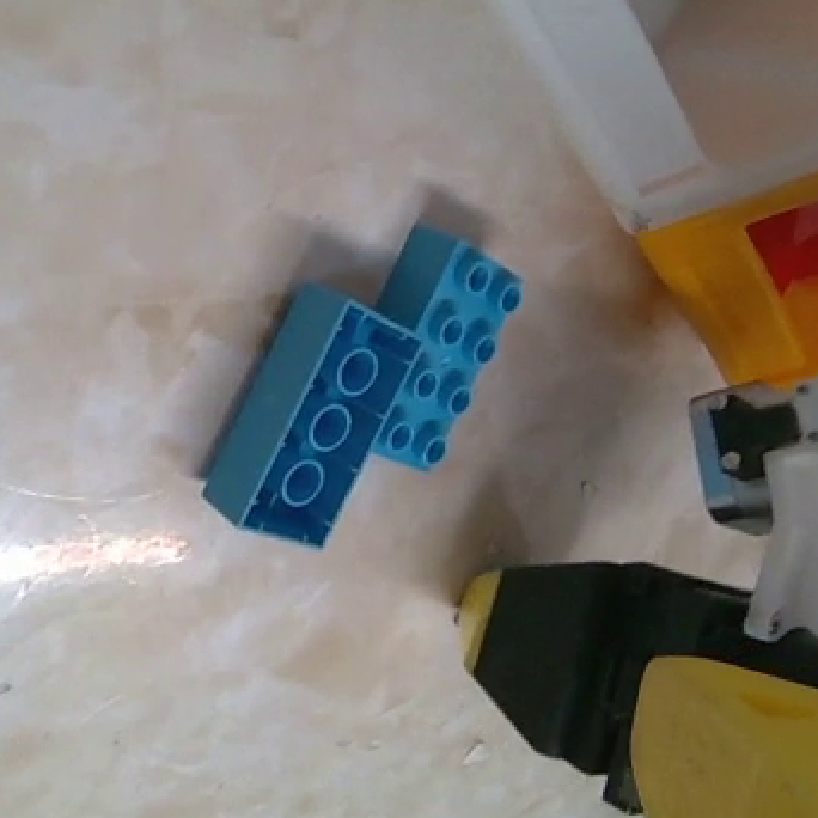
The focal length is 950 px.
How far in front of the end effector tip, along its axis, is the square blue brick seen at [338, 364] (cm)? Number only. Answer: 14.4
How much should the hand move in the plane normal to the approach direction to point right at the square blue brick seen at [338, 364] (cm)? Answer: right 0.8 / down 3.5
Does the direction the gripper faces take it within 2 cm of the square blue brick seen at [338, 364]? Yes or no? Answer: No.
